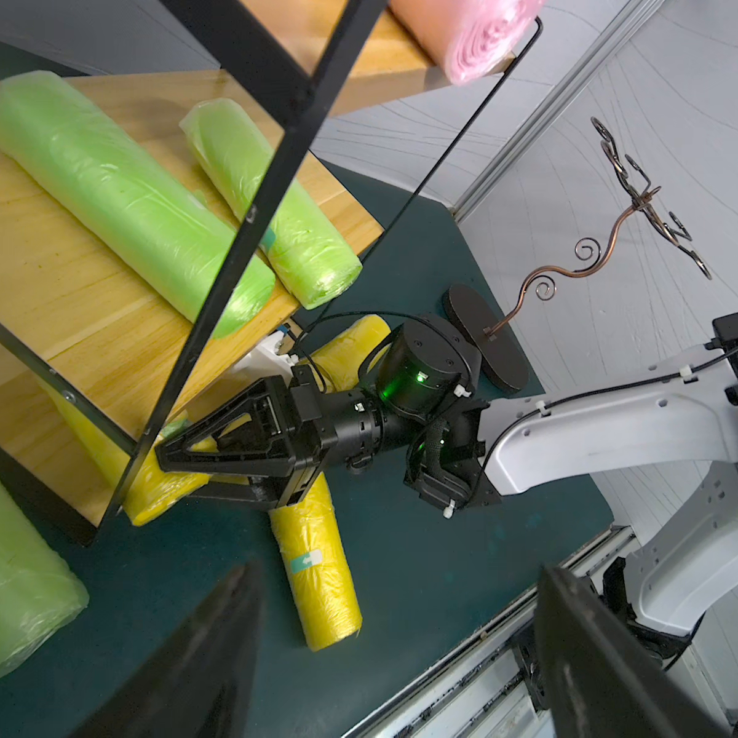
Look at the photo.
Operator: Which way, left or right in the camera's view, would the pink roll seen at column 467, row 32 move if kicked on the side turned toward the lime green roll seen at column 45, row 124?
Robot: right
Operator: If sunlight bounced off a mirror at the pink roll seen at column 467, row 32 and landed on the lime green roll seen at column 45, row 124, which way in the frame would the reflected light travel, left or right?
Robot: left
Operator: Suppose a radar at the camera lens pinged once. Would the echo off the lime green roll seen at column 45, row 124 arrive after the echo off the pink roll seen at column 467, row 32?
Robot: yes
